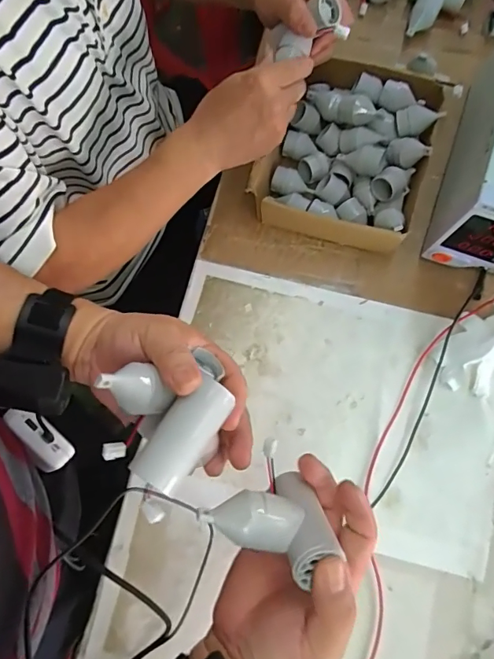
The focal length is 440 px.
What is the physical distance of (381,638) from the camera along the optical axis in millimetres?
491

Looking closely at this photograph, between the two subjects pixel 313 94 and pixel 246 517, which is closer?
pixel 246 517

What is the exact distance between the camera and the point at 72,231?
1.537 feet

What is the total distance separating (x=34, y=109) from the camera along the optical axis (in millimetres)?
410

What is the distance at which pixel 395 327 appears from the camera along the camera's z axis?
55.4 cm

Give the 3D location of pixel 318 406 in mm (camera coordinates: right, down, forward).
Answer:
(86, 93, 535)

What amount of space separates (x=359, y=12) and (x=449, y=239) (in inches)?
15.01

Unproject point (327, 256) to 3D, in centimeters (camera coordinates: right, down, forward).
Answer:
(10.4, -9.4, 57.1)

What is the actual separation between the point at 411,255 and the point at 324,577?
41.5cm

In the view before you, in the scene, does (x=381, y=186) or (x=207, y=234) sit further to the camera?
(x=207, y=234)

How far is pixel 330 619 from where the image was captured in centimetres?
25.9

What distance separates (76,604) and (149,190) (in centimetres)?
46.4

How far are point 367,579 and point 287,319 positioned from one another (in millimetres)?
311

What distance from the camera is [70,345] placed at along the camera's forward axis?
0.335 metres

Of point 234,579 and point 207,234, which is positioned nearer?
point 234,579

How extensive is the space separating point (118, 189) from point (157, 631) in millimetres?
477

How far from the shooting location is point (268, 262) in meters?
0.573

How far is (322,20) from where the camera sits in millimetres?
444

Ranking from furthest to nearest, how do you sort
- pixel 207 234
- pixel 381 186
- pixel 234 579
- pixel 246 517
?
pixel 207 234
pixel 381 186
pixel 234 579
pixel 246 517

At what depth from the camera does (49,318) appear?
33.0cm

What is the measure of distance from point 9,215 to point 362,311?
40.3 centimetres

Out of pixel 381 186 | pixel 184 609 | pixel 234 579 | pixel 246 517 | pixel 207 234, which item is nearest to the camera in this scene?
pixel 246 517

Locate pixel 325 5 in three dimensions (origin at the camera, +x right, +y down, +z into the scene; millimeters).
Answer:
(81, -333, 457)
